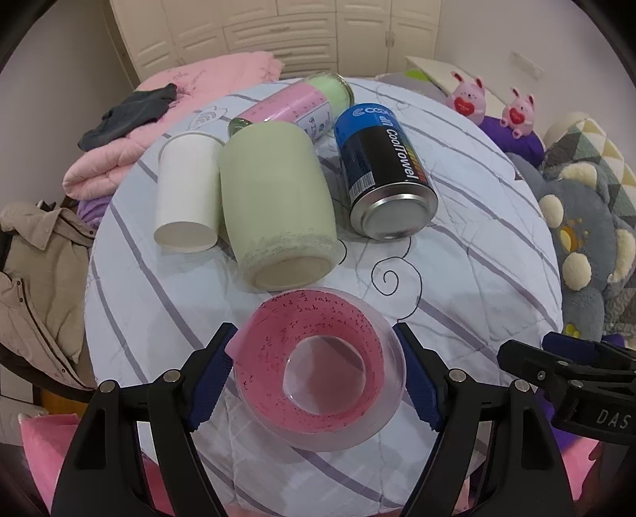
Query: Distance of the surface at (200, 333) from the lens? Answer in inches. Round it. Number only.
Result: 6
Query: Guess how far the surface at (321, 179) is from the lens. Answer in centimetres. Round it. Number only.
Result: 16
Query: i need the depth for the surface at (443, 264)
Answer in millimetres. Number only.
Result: 172
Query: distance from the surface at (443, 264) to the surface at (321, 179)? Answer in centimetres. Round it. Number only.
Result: 11
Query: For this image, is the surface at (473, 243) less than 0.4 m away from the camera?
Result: yes
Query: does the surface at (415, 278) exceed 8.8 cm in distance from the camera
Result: yes
